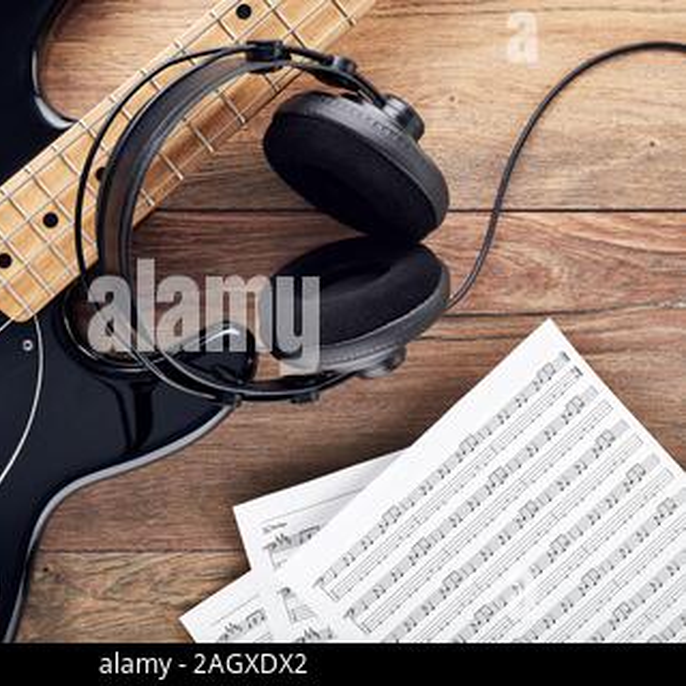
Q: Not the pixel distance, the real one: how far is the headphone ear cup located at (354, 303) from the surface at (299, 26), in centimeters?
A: 15.8cm
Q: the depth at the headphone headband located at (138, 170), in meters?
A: 0.850m
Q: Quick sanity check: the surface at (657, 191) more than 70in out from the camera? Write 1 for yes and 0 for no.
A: 0
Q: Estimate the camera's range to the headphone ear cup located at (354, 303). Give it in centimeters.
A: 90.7cm
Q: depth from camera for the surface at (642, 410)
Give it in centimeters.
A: 102.9cm
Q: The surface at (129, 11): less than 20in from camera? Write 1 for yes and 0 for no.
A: 0
